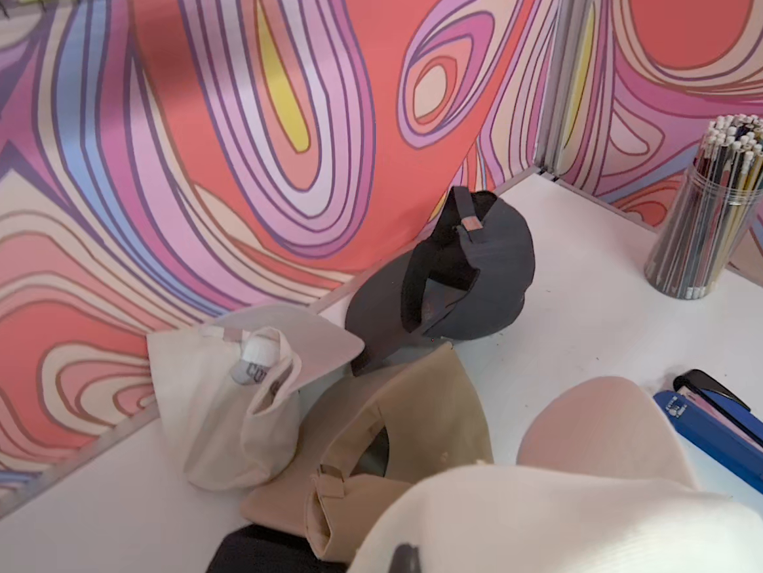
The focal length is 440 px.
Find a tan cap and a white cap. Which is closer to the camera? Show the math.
Tan cap: pixel (396, 427), depth ≈ 40.2 cm
White cap: pixel (227, 404), depth ≈ 47.2 cm
Depths: 40.2 < 47.2
Answer: tan cap
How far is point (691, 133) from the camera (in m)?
0.622
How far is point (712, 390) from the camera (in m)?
0.448
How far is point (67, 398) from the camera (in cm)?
44.8
